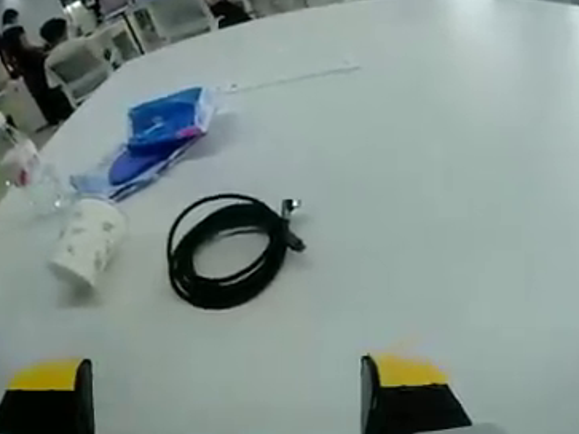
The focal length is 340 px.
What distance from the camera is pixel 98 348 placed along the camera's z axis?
0.241 metres

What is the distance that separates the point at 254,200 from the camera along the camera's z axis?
31.1 cm

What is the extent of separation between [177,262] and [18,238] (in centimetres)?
33.4

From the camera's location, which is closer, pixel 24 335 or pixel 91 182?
pixel 24 335

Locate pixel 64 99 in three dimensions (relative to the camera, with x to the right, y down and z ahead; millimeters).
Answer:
(-2327, -1286, 2836)

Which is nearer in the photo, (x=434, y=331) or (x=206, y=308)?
(x=434, y=331)

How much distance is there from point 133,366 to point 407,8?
1.014 meters

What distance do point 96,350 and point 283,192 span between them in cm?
23.2

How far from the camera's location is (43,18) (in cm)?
359.8

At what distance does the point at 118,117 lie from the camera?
621 millimetres

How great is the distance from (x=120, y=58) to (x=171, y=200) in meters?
3.518

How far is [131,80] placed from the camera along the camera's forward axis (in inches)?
32.20

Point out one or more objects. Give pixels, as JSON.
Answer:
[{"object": "bench", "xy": [538, 145]}]

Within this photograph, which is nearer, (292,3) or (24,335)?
(24,335)

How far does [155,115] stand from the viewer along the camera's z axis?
443 mm

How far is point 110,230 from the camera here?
0.990 ft

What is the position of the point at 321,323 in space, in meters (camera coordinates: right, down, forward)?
(0.024, 0.074, 0.231)

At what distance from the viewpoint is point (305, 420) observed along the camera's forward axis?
0.599ft
